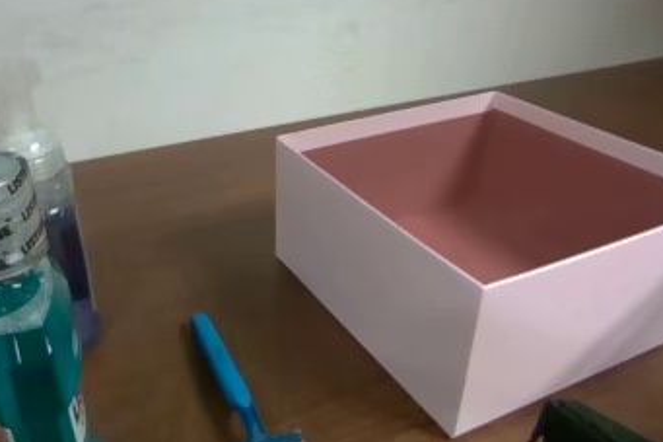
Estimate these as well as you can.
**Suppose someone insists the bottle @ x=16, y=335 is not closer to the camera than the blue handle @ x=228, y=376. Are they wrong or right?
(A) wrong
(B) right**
A

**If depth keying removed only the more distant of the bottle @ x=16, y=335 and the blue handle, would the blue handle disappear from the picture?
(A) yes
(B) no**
A

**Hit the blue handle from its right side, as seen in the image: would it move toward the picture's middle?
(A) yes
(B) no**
B

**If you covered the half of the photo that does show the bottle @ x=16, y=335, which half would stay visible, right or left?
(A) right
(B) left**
A

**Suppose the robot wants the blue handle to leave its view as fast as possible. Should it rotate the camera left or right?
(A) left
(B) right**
B

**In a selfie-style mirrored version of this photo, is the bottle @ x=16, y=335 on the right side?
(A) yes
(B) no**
A

